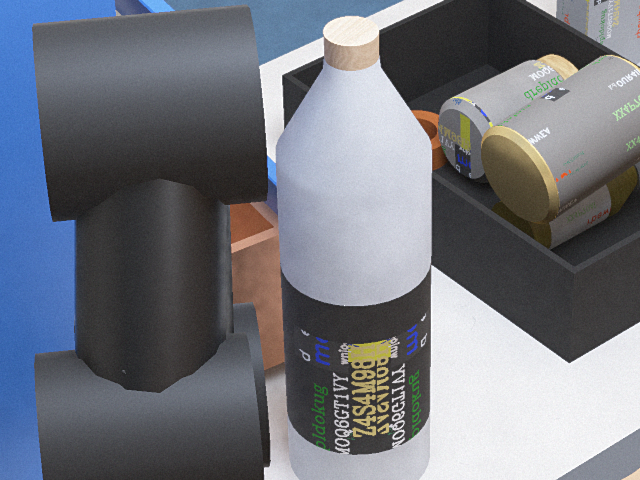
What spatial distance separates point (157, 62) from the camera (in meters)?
0.945

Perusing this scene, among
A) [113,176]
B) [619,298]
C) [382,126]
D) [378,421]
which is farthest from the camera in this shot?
[619,298]

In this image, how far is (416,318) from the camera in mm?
1301

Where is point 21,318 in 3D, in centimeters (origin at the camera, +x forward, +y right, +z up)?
(128.3, -17.0, -4.5)

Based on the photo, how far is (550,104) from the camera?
1.483m

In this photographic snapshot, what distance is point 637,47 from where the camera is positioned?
1.732 meters

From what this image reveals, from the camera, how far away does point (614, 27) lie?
1704 millimetres

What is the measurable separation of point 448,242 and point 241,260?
0.633ft

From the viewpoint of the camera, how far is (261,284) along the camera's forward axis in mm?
1406

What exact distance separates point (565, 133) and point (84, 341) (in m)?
0.569

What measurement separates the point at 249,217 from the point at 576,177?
0.218m

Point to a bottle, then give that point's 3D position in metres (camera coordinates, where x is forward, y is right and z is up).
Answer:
(355, 269), at (1.258, 0.020, -0.017)

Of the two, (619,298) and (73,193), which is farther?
(619,298)

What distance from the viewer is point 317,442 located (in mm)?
1349

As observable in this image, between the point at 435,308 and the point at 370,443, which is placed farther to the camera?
the point at 435,308

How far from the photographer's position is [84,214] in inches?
38.13

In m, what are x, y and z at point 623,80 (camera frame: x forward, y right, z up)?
(1.495, 0.202, 0.106)

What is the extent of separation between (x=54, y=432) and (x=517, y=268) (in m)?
0.573
